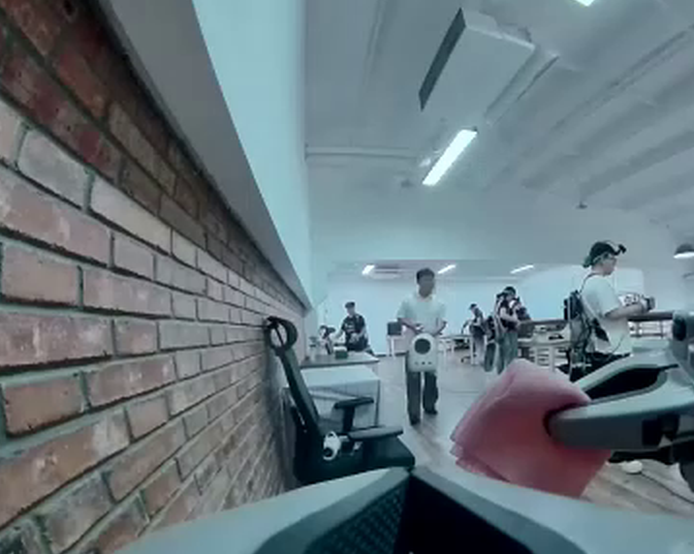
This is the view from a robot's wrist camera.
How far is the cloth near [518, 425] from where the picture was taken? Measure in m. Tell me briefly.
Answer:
0.16 m, roughly.
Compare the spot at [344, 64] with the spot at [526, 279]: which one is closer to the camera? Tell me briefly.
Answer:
I'd say the spot at [344, 64].
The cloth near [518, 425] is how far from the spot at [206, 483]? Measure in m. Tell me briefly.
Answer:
About 0.68 m apart.
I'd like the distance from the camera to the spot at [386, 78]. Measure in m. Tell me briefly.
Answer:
2.65 m, roughly.
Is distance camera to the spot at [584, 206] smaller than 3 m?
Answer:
no
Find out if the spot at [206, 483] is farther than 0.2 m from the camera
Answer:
yes
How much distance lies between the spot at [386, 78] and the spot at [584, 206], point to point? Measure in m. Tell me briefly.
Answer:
I'd say 4.21 m.
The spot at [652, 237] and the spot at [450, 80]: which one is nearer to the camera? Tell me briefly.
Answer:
It's the spot at [450, 80].
